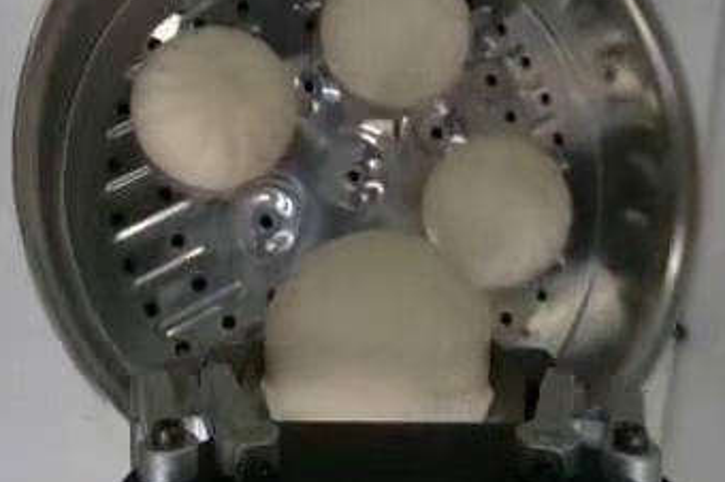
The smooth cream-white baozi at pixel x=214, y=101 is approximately 74 mm in width.
